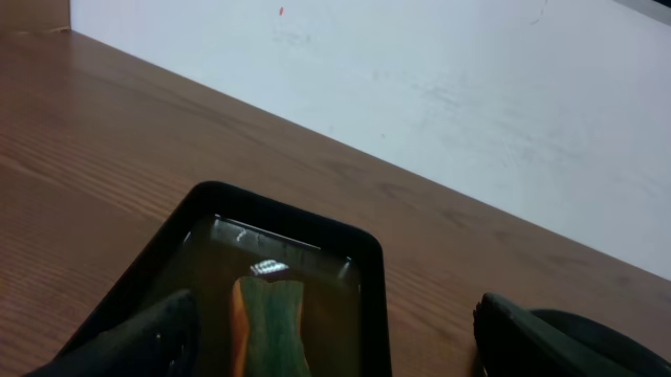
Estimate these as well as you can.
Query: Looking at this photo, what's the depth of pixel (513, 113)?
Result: 55.8 cm
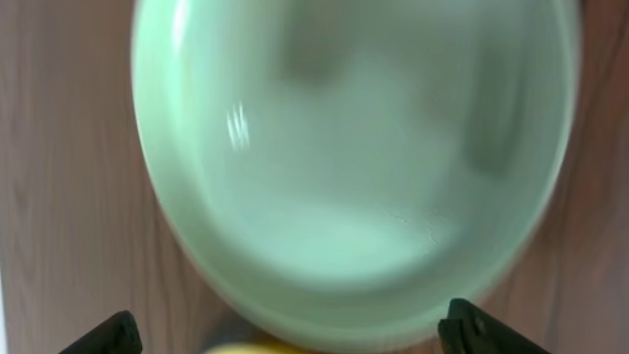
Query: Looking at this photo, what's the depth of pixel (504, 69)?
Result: 12.6 cm
